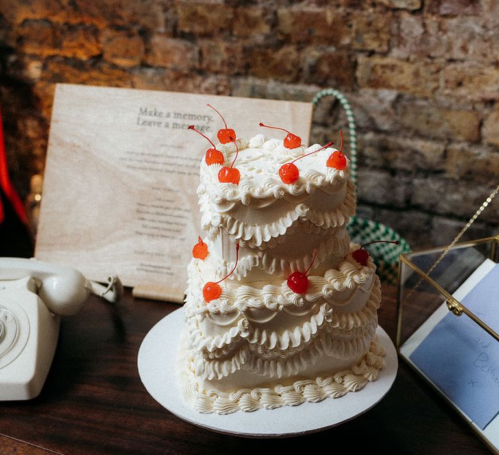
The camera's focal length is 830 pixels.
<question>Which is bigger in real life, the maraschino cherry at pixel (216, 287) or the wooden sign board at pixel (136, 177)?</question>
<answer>wooden sign board</answer>
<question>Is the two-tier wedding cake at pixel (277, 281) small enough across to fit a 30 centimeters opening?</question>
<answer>yes</answer>
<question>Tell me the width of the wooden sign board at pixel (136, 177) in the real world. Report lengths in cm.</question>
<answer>32.2</answer>
